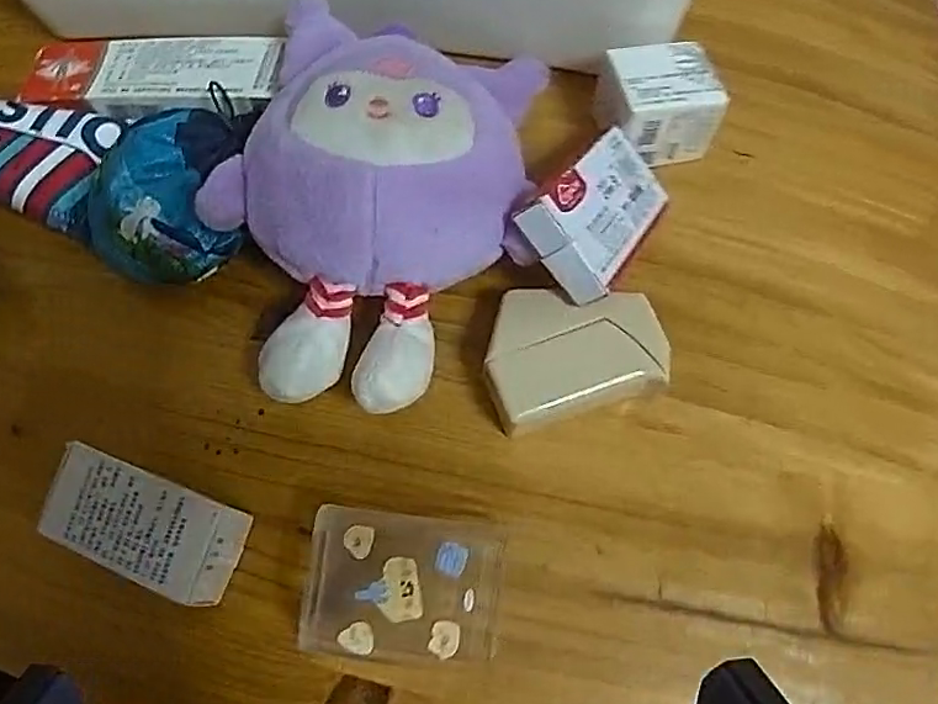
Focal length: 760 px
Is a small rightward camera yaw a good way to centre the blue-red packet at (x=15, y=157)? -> no
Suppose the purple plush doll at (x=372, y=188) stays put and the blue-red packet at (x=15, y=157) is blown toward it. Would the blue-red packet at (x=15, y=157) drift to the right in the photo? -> yes
